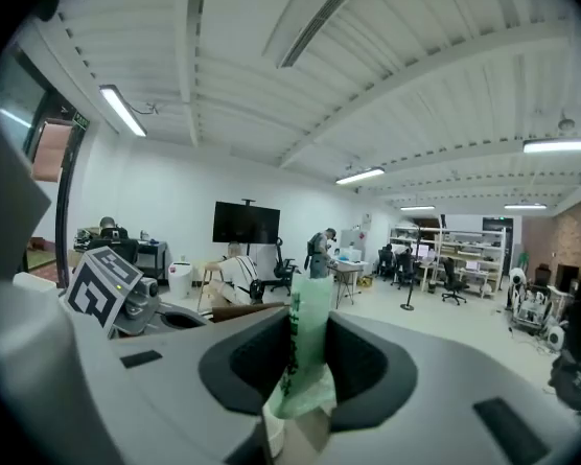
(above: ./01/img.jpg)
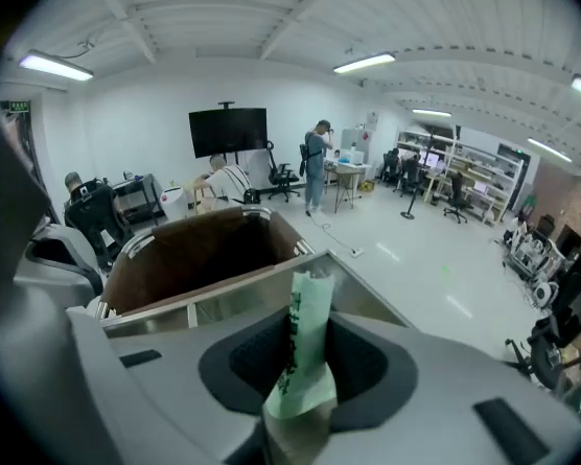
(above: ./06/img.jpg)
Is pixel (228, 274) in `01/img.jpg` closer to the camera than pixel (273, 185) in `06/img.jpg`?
Yes.
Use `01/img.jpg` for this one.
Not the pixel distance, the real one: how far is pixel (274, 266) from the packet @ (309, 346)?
3.47 metres.
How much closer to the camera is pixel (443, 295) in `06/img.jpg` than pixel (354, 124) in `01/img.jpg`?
0.61 metres.
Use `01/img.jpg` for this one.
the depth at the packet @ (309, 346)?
0.09 metres.
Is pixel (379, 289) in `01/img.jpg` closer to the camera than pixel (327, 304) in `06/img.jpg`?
No.
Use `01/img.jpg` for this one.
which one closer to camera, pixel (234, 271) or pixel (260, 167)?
Pixel (234, 271).
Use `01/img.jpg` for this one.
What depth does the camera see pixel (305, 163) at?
3.32 metres.
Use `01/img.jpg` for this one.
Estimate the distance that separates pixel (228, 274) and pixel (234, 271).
0.12 metres.
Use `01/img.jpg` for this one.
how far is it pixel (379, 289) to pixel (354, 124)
3.62 metres.
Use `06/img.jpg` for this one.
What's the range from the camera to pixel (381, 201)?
3.07 metres.
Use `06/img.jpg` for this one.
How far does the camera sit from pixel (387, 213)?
2.61 metres.
